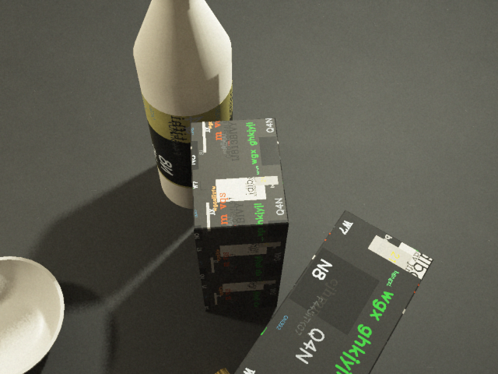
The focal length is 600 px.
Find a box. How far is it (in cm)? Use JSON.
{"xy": [238, 212], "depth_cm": 41.4}
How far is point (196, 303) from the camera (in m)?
0.551
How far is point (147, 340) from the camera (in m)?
0.532
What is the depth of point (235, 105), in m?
0.673
